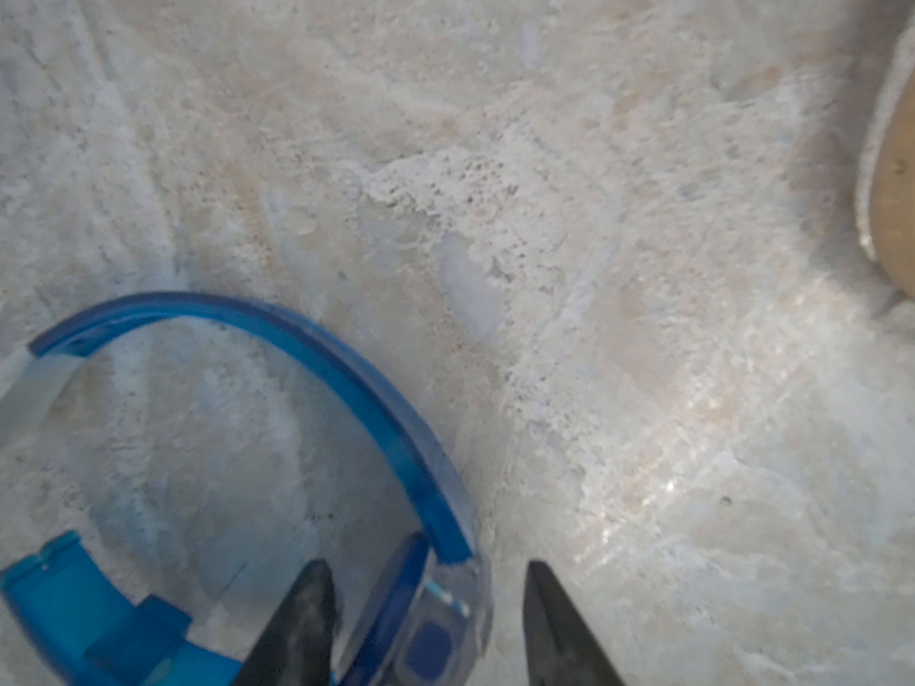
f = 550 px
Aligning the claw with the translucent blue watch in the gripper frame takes 52 millimetres to the left and 19 millimetres down.
